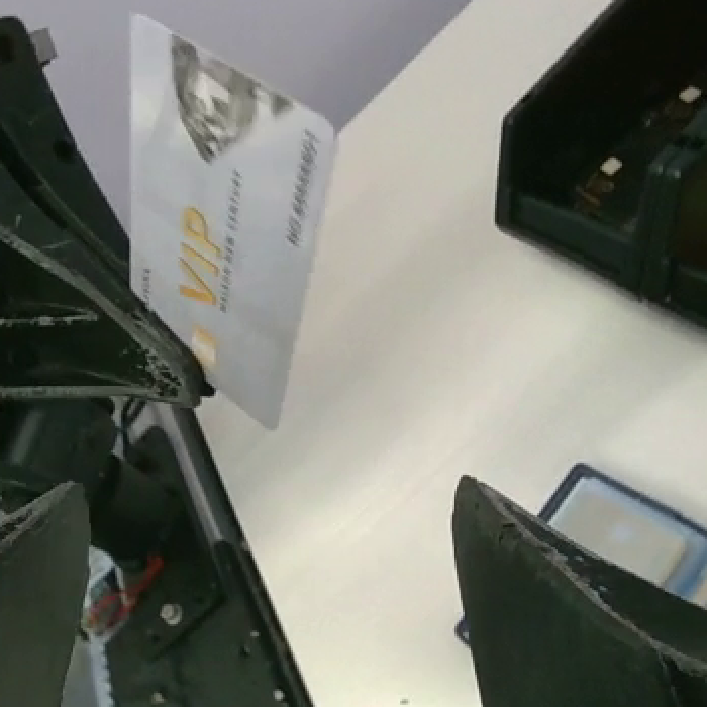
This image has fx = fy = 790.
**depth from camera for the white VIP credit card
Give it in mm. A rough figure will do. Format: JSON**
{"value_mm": 160}

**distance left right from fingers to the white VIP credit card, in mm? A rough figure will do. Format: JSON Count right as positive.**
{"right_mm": -8}

